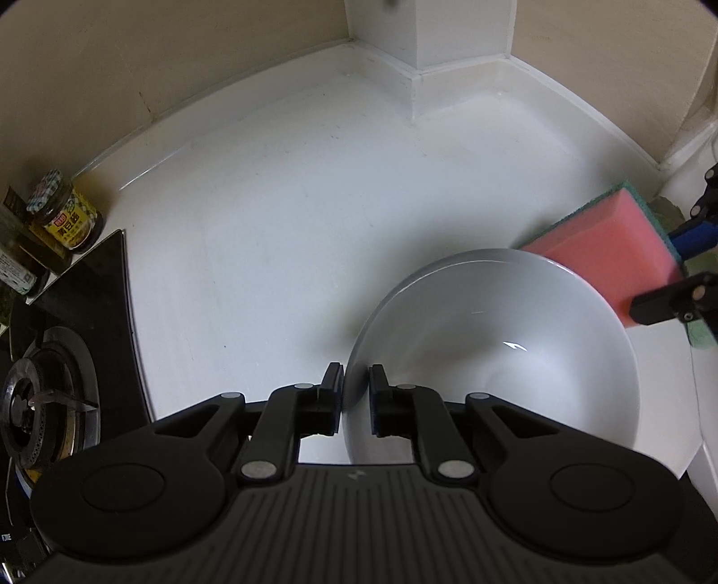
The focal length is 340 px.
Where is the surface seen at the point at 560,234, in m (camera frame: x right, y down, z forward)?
(0.117, -0.035, 0.169)

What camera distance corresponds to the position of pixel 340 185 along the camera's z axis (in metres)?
0.309

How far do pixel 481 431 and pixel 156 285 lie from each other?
307mm

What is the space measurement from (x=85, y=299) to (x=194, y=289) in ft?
0.511

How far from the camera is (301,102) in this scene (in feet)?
1.278

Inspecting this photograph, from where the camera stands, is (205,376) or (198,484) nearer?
(198,484)

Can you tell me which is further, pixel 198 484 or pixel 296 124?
pixel 296 124

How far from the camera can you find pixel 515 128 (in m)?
0.334

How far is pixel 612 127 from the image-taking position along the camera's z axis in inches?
9.78

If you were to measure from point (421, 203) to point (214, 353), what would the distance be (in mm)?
216

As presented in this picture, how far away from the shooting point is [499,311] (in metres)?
0.197

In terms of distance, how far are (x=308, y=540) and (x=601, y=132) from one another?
40.7 cm

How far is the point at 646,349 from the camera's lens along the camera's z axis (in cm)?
20.5

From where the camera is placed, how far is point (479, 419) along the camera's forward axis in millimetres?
79

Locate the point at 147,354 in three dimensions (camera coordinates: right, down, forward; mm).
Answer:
(-186, 52, 249)

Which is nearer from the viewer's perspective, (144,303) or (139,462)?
(139,462)

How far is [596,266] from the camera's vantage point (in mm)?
151

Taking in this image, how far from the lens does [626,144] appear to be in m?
0.239

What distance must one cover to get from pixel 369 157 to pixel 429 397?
0.286m

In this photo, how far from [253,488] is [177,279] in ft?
0.906

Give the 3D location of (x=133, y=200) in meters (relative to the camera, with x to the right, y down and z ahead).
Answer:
(-0.289, -0.121, 0.346)

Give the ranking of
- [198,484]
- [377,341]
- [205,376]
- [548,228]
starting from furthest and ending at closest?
[548,228] → [205,376] → [377,341] → [198,484]

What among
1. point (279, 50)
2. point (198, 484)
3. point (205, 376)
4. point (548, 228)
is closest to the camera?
point (198, 484)
